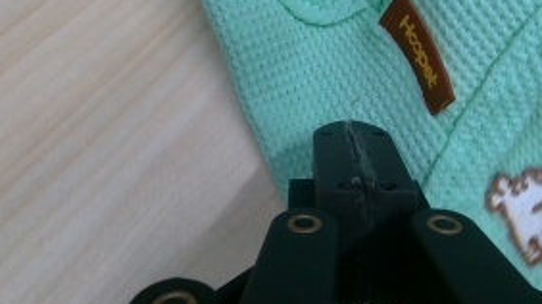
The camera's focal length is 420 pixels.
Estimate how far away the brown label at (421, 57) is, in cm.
12.1
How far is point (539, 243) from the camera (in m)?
0.11
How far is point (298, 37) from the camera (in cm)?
11.2
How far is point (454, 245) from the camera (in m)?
0.06
